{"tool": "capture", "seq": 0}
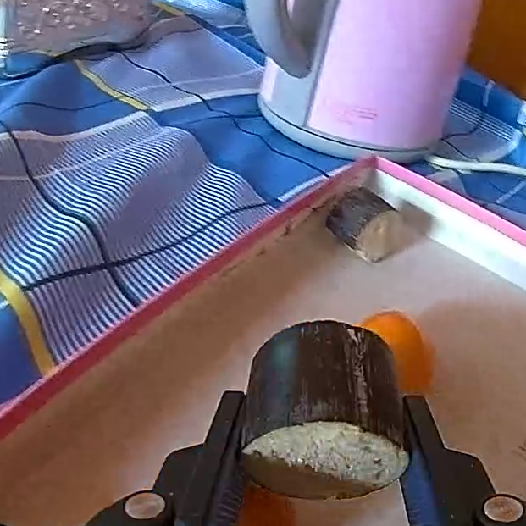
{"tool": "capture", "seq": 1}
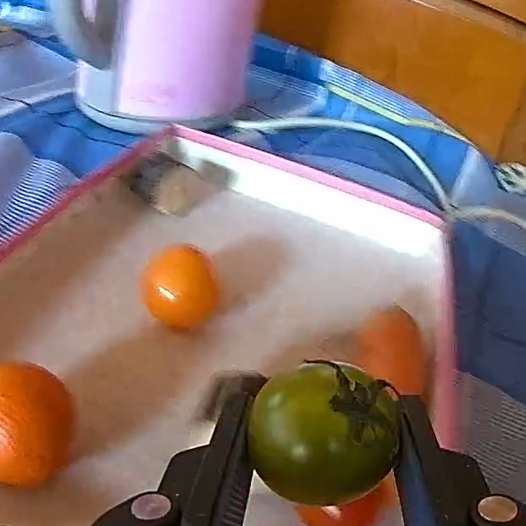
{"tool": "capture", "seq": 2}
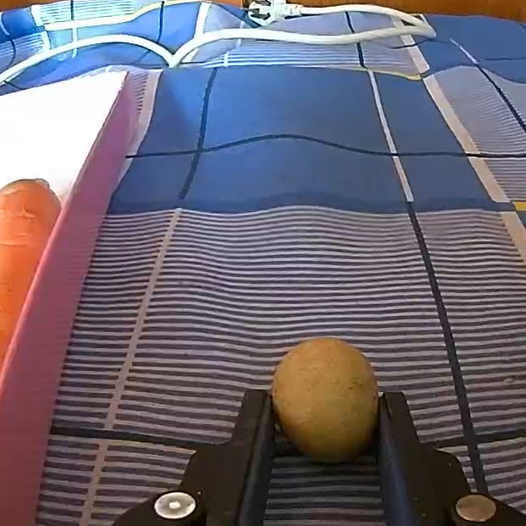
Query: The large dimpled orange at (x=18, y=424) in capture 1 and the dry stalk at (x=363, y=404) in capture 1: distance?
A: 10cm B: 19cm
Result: A
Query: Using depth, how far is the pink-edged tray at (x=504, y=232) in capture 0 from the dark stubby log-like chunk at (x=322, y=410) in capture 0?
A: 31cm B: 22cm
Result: B
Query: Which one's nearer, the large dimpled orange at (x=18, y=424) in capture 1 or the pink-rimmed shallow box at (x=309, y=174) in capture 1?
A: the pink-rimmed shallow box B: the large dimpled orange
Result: B
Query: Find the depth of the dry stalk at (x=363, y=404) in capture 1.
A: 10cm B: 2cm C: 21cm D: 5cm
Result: A
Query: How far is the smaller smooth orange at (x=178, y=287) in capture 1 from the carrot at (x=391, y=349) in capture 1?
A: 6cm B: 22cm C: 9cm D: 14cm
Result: C
